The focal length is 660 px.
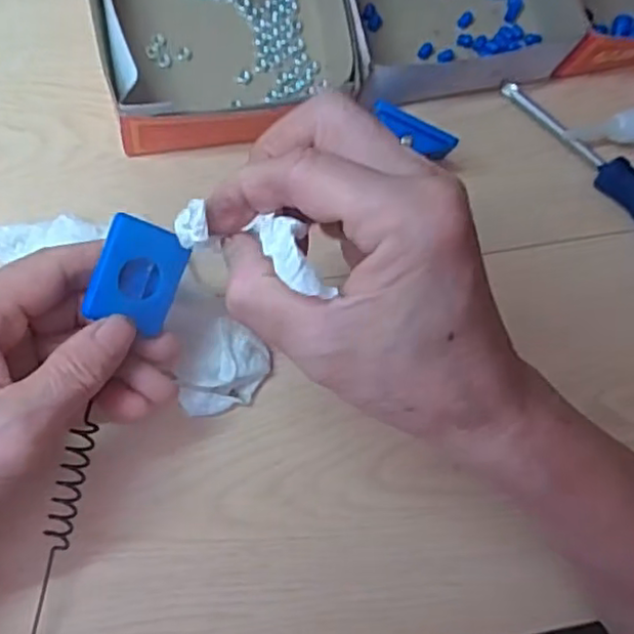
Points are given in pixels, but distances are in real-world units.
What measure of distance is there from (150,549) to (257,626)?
65mm

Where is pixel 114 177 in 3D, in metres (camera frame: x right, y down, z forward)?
(-0.106, -0.069, 0.339)

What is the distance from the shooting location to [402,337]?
22.0 centimetres

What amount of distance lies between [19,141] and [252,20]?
13.9 centimetres

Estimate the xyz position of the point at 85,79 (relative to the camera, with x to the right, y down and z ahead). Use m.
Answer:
(-0.125, -0.123, 0.356)

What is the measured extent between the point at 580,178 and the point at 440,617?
0.790 ft

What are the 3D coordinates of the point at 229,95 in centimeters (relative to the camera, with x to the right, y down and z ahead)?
(-4.9, -11.2, 36.1)

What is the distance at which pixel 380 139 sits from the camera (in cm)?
23.9

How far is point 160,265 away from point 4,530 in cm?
14.8

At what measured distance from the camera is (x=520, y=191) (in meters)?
0.385

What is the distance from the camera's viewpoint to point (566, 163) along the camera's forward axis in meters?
0.384

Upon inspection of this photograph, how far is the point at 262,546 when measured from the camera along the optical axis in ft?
1.017

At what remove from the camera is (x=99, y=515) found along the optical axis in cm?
29.6

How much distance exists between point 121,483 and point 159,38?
233 mm

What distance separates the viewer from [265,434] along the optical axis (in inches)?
12.63

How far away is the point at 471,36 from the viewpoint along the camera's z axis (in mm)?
393

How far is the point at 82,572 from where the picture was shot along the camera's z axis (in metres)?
0.288

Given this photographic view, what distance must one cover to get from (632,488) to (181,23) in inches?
12.26
